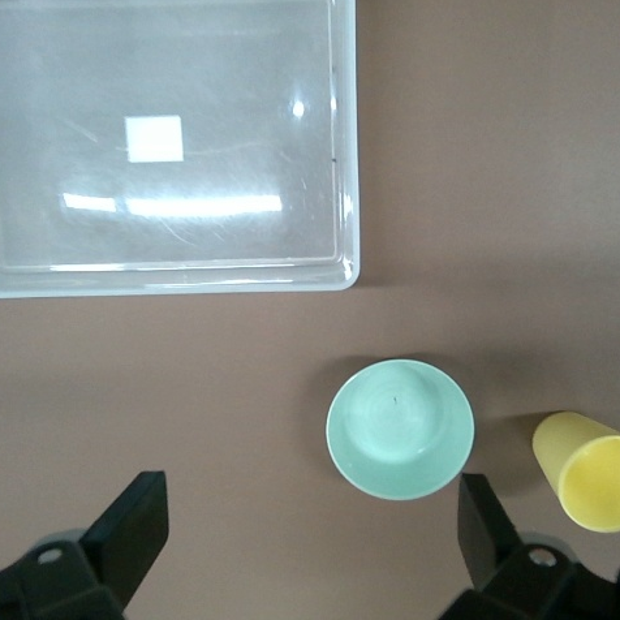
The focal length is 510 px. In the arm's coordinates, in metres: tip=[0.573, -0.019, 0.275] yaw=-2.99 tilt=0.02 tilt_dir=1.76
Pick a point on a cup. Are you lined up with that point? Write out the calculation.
Cup: pixel (605, 477)
Spot straight below the gripper: (332, 348)
Error right in the picture ≈ 0.230 m
Error up in the picture ≈ -0.110 m
Picture right, in the arm's axes = (cos(yaw), sin(yaw)) = (cos(-2.99), sin(-2.99)) = (-0.989, -0.151)
Picture up, in the arm's axes = (-sin(yaw), cos(yaw)) = (0.151, -0.989)
Move = error right · picture right + error up · picture up = 0.230 · (-0.989, -0.151) + (-0.110) · (0.151, -0.989) = (-0.244, 0.074) m
Target = tip + move = (0.573, -0.019) + (-0.244, 0.074) = (0.329, 0.055) m
Length of the move = √((-0.244)² + 0.074²) = 0.255 m
Lined up (within 0.02 m)? 0.255 ≥ 0.02, so no
